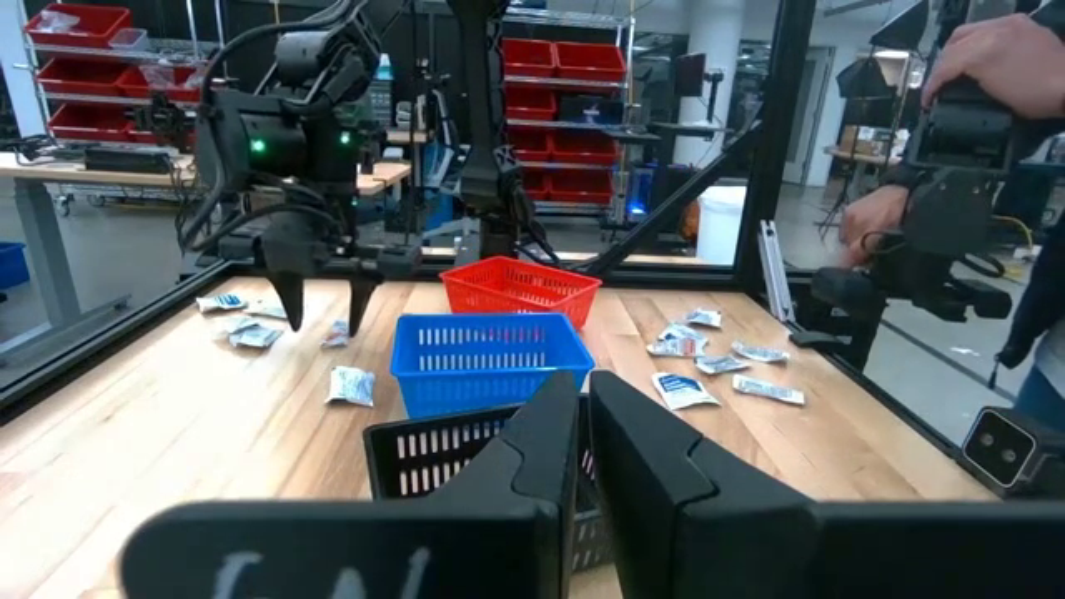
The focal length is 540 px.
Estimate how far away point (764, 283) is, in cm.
76.1
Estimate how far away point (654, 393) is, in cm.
49.4
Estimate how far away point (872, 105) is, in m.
2.98
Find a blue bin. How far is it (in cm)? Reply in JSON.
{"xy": [12, 257], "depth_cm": 214.2}
